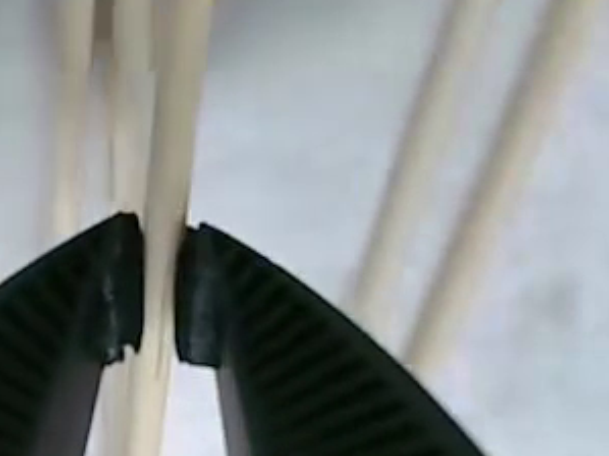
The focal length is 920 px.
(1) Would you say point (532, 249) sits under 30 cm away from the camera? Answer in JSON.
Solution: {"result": true}
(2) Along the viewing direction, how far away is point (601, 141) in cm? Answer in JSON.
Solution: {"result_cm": 17.1}
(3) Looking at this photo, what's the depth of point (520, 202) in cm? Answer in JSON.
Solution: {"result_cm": 17.2}
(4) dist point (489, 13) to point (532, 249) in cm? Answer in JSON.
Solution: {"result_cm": 4.5}
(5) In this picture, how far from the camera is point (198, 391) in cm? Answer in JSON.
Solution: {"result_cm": 17.2}
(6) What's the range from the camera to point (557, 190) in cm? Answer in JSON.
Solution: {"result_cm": 17.3}
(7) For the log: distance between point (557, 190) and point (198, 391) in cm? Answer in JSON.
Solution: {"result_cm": 7.4}
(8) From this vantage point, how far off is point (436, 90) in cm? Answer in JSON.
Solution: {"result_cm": 16.1}
